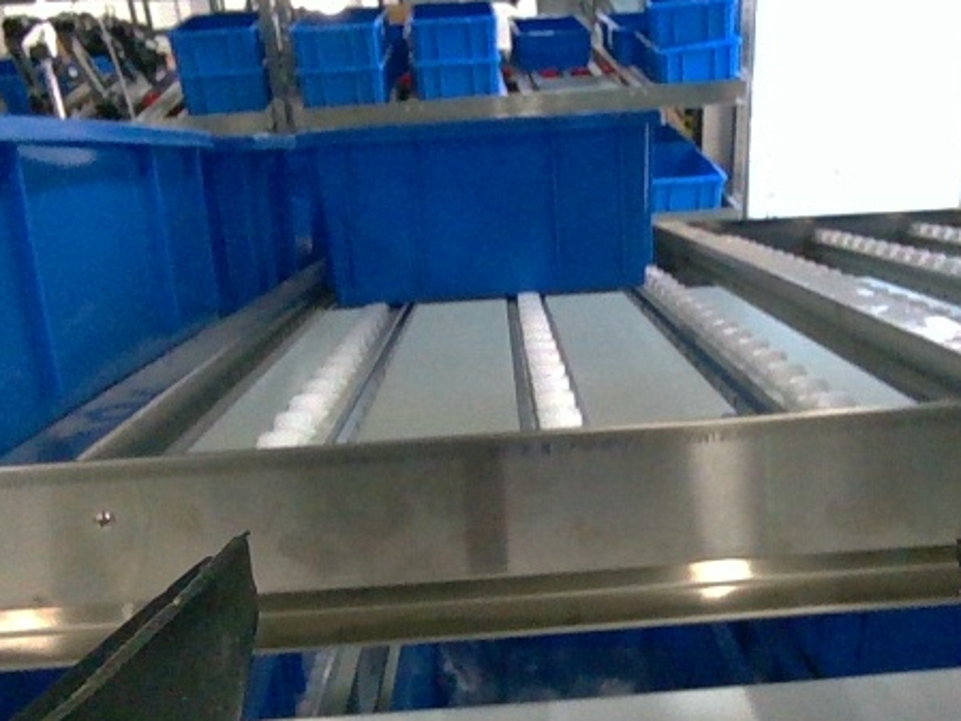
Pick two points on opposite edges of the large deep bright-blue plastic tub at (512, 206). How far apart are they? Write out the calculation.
Actual size ≈ 30.8 cm
Edges: (326, 218), (644, 199)
Size in the image = √((644 − 326)² + (218 − 199)²) = 319 px
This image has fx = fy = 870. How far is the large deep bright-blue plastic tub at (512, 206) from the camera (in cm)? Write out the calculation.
Depth = focal length × actual size ÷ size in the image = 870 × 30.8 ÷ 319 = 84.0 cm
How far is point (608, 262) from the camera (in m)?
0.867
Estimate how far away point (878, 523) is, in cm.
38.2
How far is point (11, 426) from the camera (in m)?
0.447
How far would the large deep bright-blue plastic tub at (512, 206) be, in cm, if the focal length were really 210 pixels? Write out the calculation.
Depth = focal length × actual size ÷ size in the image = 210 × 30.8 ÷ 319 = 20.3 cm
